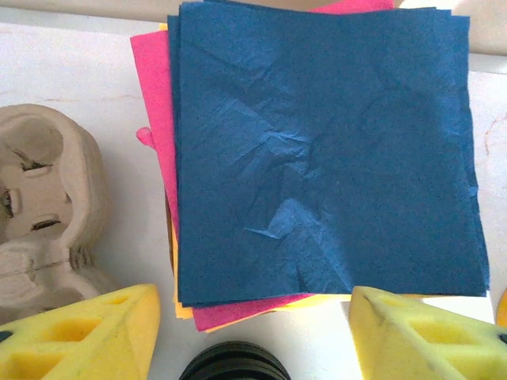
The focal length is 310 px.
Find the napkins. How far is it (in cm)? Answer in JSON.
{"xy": [317, 151], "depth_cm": 21.0}
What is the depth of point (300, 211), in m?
0.202
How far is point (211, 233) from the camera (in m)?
0.196
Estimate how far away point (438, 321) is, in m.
0.071
